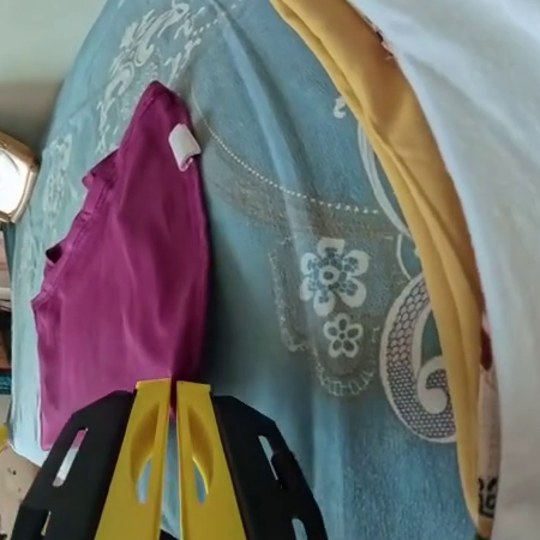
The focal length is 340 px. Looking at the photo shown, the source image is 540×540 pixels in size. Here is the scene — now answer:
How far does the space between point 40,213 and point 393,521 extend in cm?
134.3

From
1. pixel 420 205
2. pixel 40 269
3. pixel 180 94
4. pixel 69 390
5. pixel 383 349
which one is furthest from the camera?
pixel 40 269

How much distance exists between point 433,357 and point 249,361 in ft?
0.466

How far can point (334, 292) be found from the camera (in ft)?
0.758

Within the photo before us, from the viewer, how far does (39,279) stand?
37.45 inches

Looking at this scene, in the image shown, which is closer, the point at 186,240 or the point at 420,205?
the point at 420,205

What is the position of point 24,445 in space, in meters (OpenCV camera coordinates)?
(-0.901, 0.601, 0.892)

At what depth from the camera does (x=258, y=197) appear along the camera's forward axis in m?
0.304

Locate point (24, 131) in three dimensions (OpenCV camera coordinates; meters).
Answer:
(-0.957, -0.688, 1.193)

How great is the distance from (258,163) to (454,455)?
10.47 inches

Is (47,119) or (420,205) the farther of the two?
(47,119)

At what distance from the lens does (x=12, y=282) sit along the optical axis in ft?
4.547

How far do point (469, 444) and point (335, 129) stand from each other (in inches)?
8.83

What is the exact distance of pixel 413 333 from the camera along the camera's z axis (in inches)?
7.51

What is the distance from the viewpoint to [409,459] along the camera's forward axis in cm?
16.4

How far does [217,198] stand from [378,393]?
0.237m

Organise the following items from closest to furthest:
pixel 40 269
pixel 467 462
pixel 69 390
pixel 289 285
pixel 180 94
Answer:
pixel 467 462, pixel 289 285, pixel 180 94, pixel 69 390, pixel 40 269

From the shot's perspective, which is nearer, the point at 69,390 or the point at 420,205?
the point at 420,205

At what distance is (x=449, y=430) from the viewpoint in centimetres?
15.8

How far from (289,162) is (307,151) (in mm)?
18

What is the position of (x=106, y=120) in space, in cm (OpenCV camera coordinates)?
(-31.6, -34.4, 66.4)

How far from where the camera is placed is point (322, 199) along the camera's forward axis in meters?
0.257

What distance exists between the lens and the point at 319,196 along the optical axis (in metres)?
0.260
